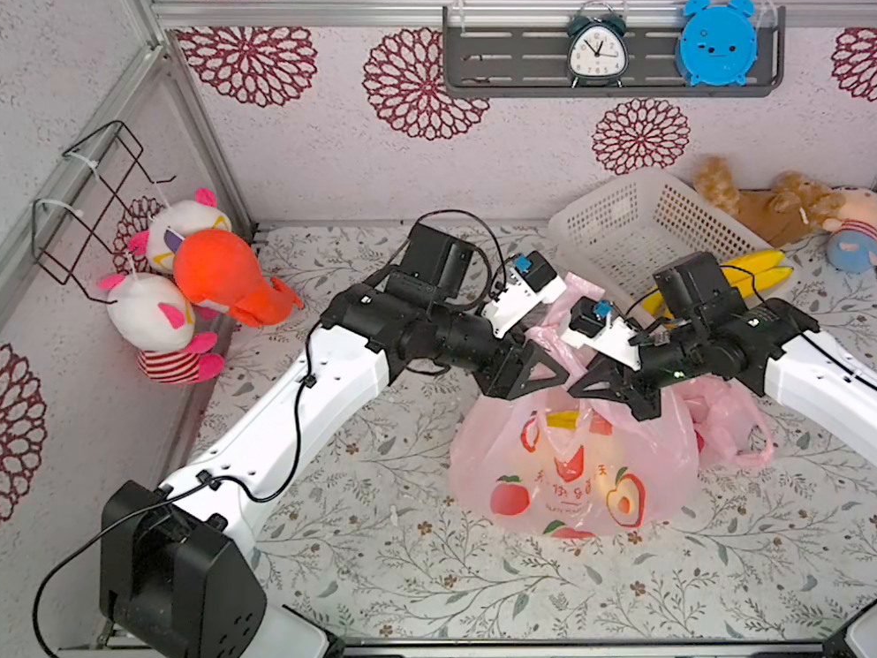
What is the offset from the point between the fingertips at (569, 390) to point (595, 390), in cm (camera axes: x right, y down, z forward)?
3.0, -0.2, -1.1
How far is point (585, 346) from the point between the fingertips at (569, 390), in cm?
10.2
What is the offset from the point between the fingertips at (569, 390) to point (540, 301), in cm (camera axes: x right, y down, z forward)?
-3.5, -10.7, -9.3
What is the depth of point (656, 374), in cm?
69.3
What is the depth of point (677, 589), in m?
0.833
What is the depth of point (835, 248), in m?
1.129
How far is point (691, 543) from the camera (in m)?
0.869
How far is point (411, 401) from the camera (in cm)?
100.3
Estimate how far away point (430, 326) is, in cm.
59.6
